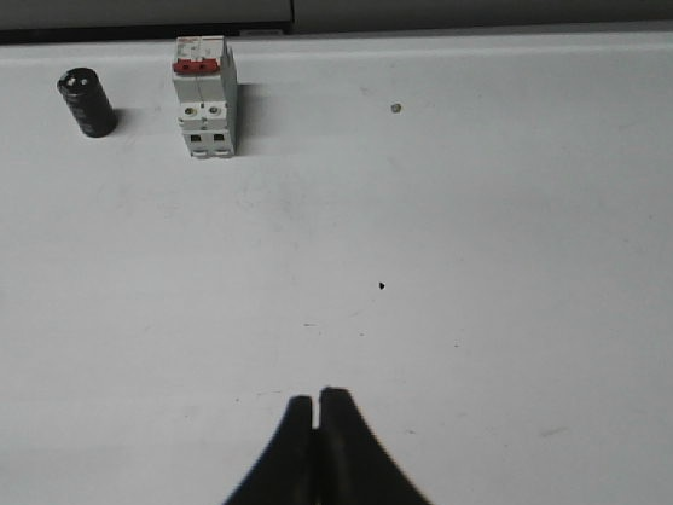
(1) Let's figure out how wide the black cylinder is. Roughly is fine.
Solution: 1 inch.
